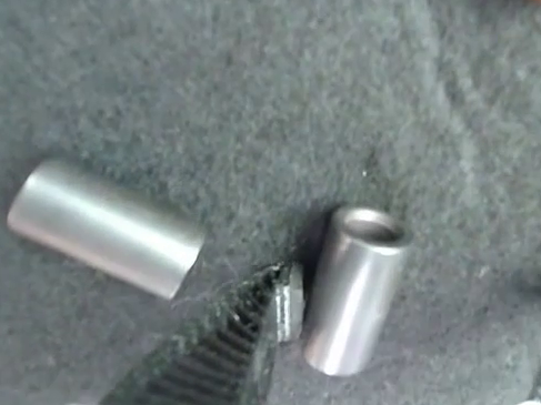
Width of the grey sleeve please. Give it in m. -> It's about 0.019 meters across.
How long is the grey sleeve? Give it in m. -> Approximately 0.042 meters.
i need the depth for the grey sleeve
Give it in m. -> About 0.115 meters.
